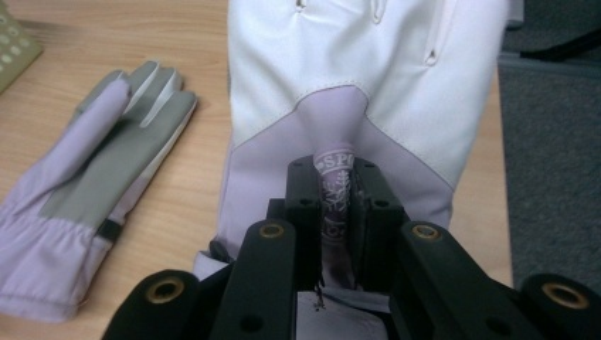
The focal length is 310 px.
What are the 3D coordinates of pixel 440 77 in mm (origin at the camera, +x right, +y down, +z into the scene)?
(55, -36, 120)

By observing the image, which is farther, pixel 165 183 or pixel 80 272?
pixel 165 183

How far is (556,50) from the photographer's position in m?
1.056

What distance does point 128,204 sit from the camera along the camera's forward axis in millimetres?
253

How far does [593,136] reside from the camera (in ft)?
3.071

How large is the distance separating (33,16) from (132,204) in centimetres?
40.1

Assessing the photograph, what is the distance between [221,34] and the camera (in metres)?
0.378

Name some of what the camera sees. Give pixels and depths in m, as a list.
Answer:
- grey palm (91,206): 0.234 m

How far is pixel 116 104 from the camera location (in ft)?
0.834

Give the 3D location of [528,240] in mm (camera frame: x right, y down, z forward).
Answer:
(602, 186, 806)

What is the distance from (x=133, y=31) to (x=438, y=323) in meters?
0.474

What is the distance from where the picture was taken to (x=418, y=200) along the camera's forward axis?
0.413 feet

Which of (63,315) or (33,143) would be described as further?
(33,143)

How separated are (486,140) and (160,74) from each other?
0.320 metres

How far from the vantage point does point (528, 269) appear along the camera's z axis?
2.537ft

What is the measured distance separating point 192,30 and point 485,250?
1.299 ft

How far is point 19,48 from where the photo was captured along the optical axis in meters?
0.373

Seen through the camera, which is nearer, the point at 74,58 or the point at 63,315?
the point at 63,315
